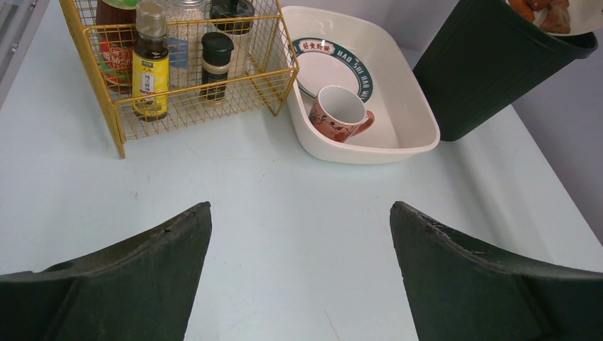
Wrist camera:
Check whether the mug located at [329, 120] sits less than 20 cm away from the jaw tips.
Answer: No.
